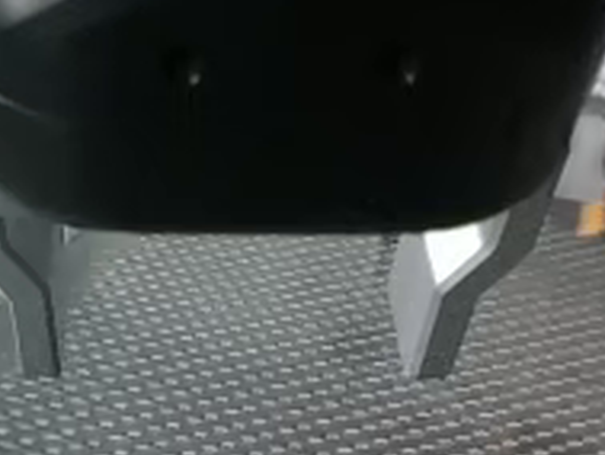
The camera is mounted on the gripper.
> What is the distance between the camera and the spot at pixel (318, 302) (cm)? Round it. Just the number.
79
> Estimate the camera's range to the spot at pixel (401, 450). (in cm) Round it. Just the number.
66
> What is the depth value of the spot at pixel (113, 437) (cm)? Round it. Just the number.
62
> Guess how far the spot at pixel (321, 443) is from the lens. (in cm) Round it. Just the number.
65
> Is the distance from the camera to the spot at pixel (523, 328) smaller than the distance from the camera to the spot at pixel (187, 446)?
no
> Checking: how far is the spot at pixel (344, 238) from my camera right now (cm)? Round it. Just the number.
88
